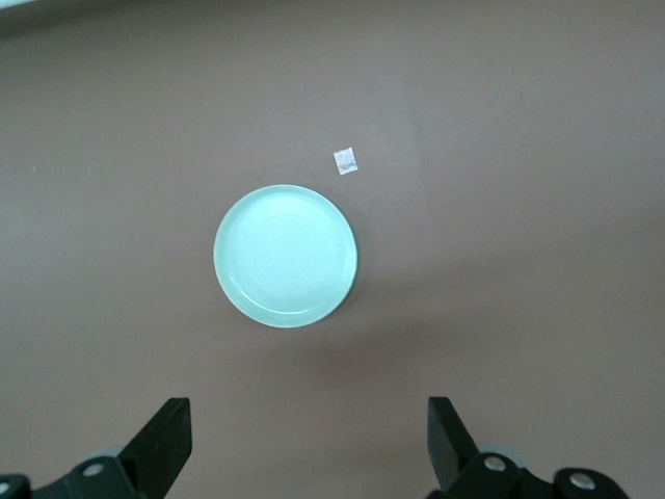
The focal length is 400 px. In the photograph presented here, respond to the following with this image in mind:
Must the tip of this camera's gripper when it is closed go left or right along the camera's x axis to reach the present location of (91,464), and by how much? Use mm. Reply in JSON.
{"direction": "left", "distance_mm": 54}

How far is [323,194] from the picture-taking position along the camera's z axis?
52.1 centimetres

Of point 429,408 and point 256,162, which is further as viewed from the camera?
point 256,162

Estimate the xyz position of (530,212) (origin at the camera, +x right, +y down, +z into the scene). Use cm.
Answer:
(24.6, -5.2, 50.6)

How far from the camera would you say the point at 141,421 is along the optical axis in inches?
22.83

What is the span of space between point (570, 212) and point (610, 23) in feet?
0.733

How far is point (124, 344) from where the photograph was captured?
0.568 m

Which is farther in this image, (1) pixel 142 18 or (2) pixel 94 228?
(2) pixel 94 228

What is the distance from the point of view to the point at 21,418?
595 mm

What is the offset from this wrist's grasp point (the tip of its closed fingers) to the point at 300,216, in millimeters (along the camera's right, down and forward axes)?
(-35, -110, 358)

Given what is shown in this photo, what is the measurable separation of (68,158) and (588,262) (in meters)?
0.696

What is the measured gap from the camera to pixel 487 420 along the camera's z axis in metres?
0.546

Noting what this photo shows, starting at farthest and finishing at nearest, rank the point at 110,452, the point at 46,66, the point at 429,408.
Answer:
the point at 110,452 → the point at 46,66 → the point at 429,408

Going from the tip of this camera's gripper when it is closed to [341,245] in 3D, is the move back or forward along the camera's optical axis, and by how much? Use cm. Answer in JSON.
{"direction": "forward", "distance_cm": 35.7}

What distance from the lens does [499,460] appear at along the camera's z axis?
0.342 feet

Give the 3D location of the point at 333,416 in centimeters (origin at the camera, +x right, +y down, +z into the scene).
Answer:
(-0.4, 22.7, 56.3)

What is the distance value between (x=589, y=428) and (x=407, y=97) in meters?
0.500

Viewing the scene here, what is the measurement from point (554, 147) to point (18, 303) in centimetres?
75.4

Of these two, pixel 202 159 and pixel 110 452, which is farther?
pixel 110 452

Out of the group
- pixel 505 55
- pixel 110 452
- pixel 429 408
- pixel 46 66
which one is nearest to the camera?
pixel 429 408

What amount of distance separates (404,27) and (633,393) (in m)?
0.557

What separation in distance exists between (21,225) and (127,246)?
15.4 centimetres

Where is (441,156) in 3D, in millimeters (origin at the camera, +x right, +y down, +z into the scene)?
(132, -122, 504)

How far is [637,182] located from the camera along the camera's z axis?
1.619ft

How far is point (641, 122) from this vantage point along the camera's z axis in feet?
1.587

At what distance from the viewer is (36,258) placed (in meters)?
0.558

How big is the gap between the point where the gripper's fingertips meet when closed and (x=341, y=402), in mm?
421
